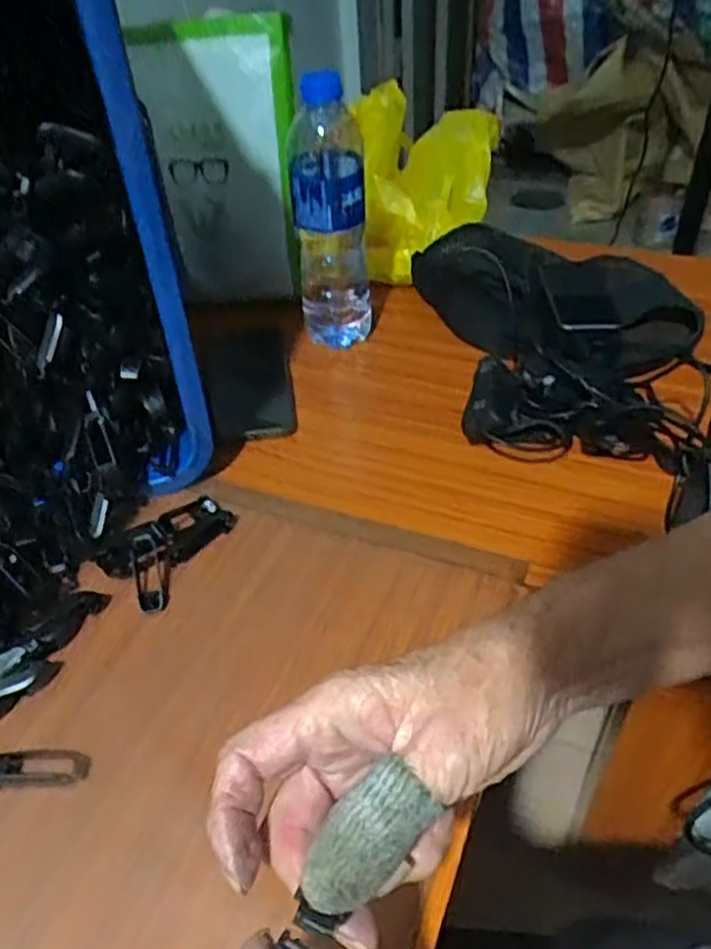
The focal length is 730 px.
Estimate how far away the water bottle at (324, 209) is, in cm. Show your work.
Opposite edges: (321, 69), (337, 349)
True size ≈ 24.7 cm
Apparent size = √((337 − 321)² + (349 − 69)²) = 280 px
Distance = focal length × true size ÷ apparent size = 730 × 24.7 ÷ 280 = 64.4 cm
